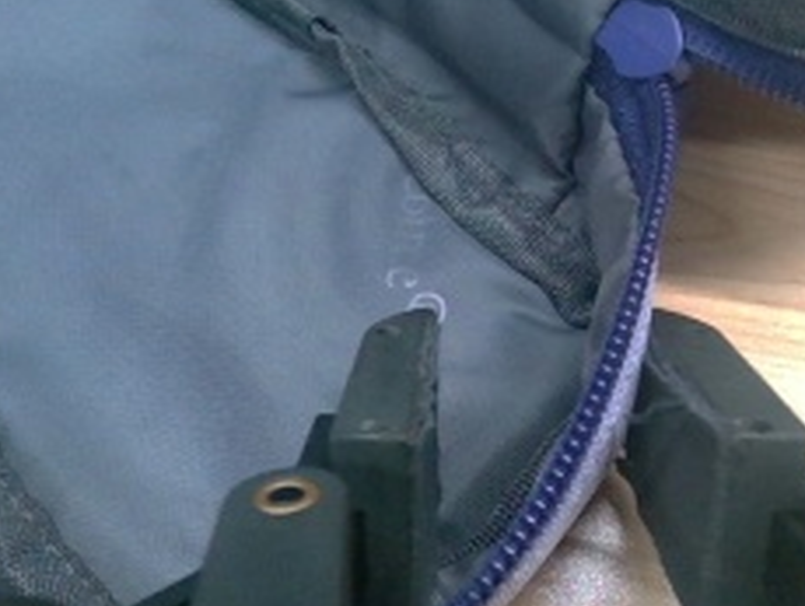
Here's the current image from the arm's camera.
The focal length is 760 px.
Q1. how wide would u say the blue zipper slider is
(A) 12 mm (B) 54 mm (C) 26 mm
A1. A

Q2. Camera-to-blue zipper slider range?
(A) 61 mm (B) 107 mm
A2. B

